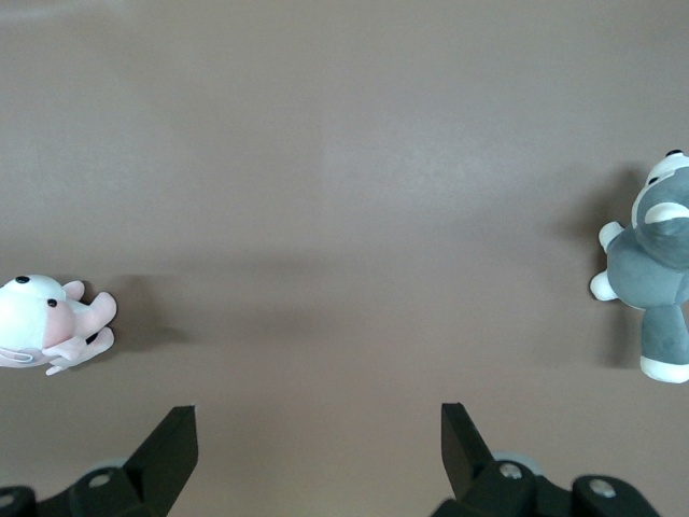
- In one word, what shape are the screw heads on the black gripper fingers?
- Round
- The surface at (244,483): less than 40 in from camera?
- yes
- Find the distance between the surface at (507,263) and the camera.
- 23.6 in
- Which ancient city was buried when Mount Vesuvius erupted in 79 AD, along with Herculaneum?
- Pompeii
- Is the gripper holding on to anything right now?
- No, nothing
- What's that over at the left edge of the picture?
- It's a white and pale pink stuffed animal lying on the surface.
